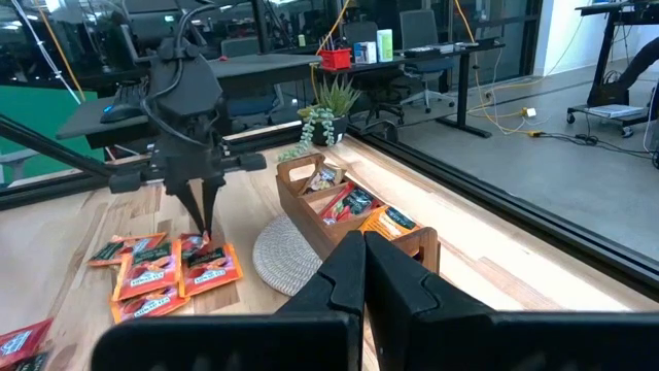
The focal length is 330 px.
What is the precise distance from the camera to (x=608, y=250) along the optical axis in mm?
315

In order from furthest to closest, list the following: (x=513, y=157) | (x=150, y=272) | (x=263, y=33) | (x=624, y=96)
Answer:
(x=624, y=96), (x=513, y=157), (x=263, y=33), (x=150, y=272)

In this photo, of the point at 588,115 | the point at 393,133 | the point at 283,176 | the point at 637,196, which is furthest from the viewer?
the point at 588,115

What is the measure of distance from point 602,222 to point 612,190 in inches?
17.18

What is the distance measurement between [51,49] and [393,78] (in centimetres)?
308.4

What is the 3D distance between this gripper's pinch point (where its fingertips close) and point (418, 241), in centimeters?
18.7

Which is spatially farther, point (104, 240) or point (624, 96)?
point (624, 96)

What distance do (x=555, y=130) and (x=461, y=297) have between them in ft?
11.764

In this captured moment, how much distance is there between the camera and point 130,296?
33.7cm

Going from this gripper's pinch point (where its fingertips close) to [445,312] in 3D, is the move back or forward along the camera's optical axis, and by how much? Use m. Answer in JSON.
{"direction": "back", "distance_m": 0.052}

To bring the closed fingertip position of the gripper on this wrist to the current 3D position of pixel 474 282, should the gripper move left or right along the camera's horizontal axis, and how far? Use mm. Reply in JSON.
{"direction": "right", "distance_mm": 122}

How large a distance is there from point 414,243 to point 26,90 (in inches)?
128.66

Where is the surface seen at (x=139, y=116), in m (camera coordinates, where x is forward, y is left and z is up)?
(0.887, 0.530, 0.188)

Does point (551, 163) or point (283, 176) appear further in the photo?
point (551, 163)

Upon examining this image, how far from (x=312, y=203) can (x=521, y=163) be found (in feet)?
8.402

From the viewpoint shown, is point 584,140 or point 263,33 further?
point 584,140

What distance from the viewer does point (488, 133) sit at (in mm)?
3097

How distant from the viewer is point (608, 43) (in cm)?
292.0

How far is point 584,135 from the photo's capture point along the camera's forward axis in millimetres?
2795

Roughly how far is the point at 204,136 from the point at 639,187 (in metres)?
2.623

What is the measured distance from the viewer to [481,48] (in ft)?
8.930

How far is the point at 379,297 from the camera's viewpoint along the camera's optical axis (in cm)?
7.9

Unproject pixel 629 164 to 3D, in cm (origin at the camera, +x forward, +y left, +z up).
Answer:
(232.1, -206.7, 15.8)

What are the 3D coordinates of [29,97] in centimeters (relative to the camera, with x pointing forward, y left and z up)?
(243.9, 228.1, 66.2)

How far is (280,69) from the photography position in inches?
41.34

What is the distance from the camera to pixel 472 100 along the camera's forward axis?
13.553ft

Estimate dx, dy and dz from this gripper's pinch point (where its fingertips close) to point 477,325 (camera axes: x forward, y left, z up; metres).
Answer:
(-0.071, -0.006, 0.003)
